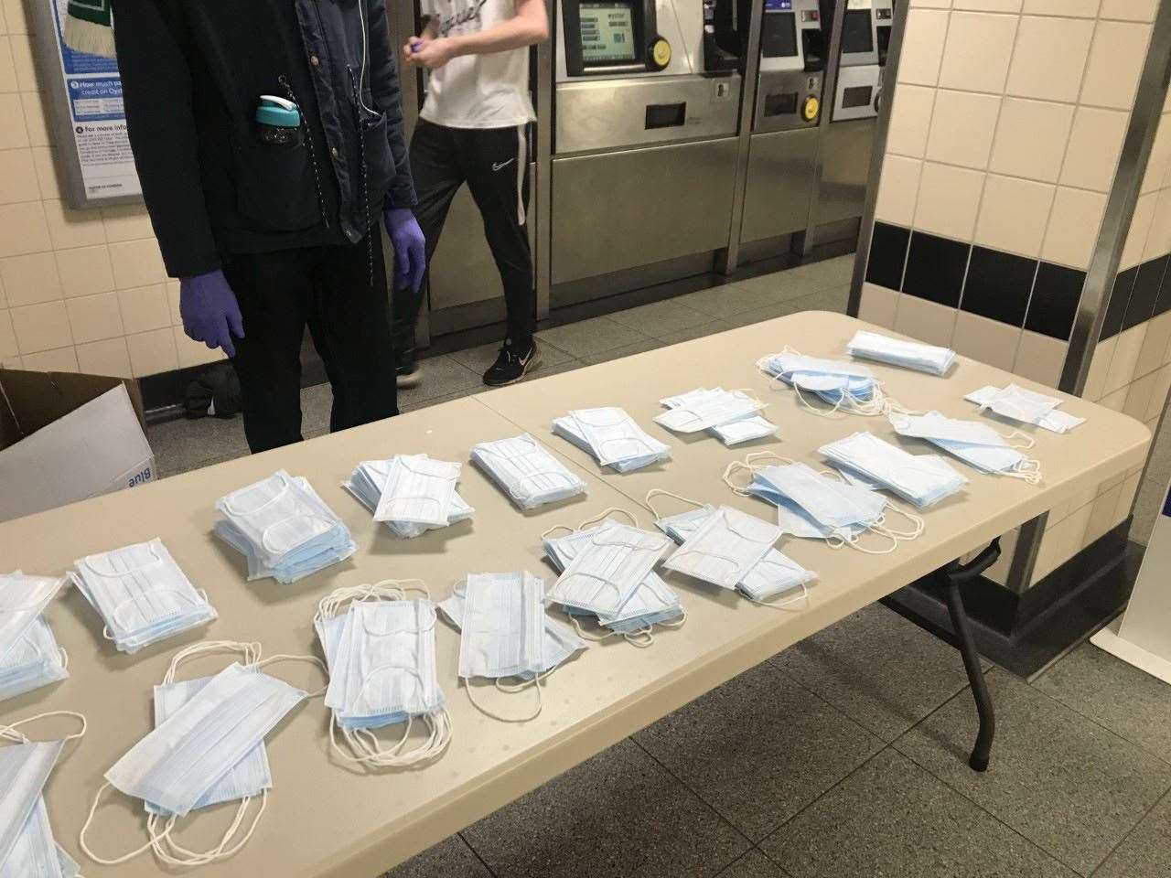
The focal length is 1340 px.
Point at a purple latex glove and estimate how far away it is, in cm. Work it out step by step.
Position in the image: (209, 310)
Endpoints: (196, 275), (230, 356)
Apparent size = sqrt((230 - 196)^2 + (356 - 275)^2) = 88 px
True size ≈ 19.1 cm
Depth = focal length * true size / apparent size = 1340 * 19.1 / 88 = 290.8 cm
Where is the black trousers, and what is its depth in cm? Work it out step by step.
Position in the image: (496, 204)
Endpoints: (465, 129), (510, 337)
Apparent size = sqrt((510 - 465)^2 + (337 - 129)^2) = 213 px
True size ≈ 73.5 cm
Depth = focal length * true size / apparent size = 1340 * 73.5 / 213 = 462.4 cm
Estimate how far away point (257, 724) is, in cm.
198.7
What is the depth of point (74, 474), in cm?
305.5
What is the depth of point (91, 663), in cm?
209.2
